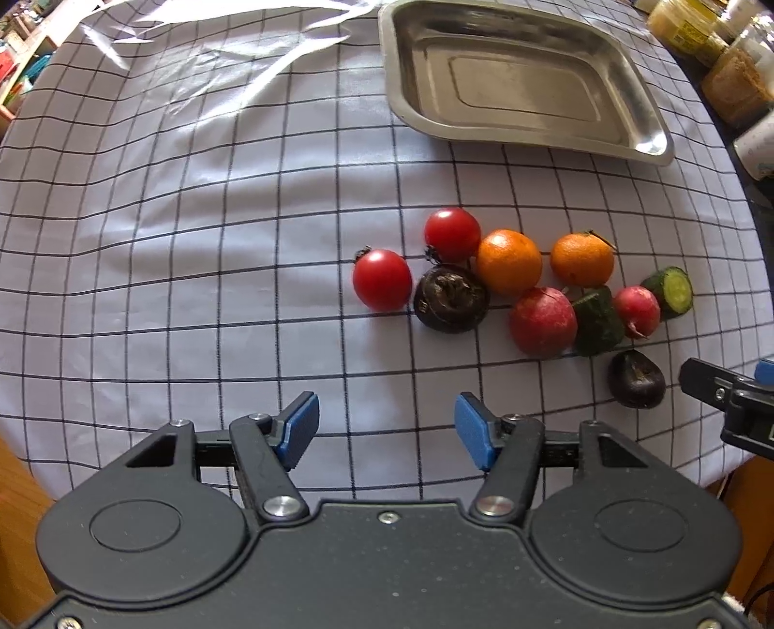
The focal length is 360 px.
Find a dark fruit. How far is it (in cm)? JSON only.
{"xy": [450, 298], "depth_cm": 20.0}
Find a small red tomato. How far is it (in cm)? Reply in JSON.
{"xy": [382, 282], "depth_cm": 19.8}
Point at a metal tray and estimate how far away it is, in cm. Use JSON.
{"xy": [471, 70], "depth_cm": 25.8}
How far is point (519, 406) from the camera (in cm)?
21.4
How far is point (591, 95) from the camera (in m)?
0.26
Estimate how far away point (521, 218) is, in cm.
23.5
